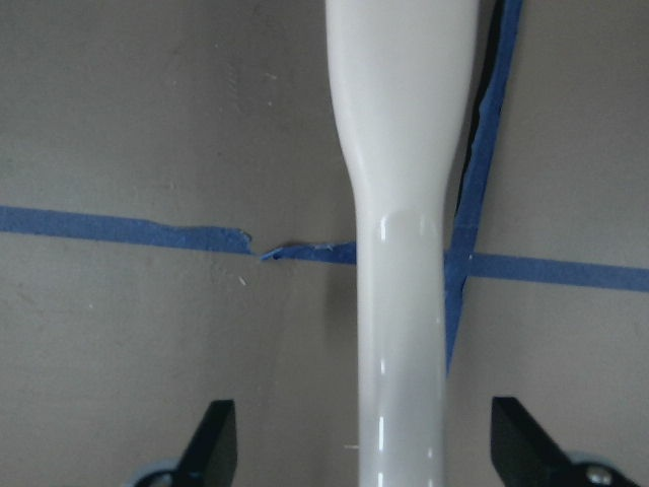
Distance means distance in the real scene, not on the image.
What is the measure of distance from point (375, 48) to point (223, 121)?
76mm

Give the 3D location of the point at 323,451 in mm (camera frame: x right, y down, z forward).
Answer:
(-3, 95, 211)

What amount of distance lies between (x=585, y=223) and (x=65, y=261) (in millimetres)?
205

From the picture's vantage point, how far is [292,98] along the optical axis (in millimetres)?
170

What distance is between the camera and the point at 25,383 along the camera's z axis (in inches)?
7.69

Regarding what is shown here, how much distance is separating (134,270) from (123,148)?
4.7 cm

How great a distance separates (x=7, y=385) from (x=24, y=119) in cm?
11.1

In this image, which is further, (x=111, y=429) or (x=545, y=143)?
(x=111, y=429)

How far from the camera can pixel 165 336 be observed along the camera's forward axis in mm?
192

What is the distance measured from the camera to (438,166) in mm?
121

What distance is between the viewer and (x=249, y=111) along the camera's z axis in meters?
0.17

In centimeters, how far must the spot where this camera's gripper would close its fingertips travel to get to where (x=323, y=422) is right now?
5.3

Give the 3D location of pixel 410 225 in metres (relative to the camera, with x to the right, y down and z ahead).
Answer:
(0.020, -0.004, 0.119)

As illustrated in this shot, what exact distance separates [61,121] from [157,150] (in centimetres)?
3.5

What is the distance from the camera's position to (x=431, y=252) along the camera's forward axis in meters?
0.12

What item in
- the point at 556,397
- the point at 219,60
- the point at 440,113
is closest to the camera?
the point at 440,113

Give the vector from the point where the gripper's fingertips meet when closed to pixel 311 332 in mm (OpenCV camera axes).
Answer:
(-19, -22, 35)

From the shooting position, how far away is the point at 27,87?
16.5 centimetres

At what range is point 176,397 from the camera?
200mm

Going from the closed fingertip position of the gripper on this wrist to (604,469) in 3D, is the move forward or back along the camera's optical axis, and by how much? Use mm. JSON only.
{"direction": "back", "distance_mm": 53}

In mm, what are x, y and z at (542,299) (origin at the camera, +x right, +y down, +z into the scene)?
(88, 25, 195)

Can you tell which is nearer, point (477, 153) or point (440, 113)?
point (440, 113)

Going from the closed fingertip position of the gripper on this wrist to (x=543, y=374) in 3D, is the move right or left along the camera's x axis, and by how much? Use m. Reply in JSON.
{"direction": "right", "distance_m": 0.082}

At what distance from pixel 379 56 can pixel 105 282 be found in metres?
0.14

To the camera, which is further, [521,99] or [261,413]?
[261,413]

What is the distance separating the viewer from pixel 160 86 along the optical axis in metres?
0.17

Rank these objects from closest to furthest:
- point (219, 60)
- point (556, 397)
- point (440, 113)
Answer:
point (440, 113), point (219, 60), point (556, 397)
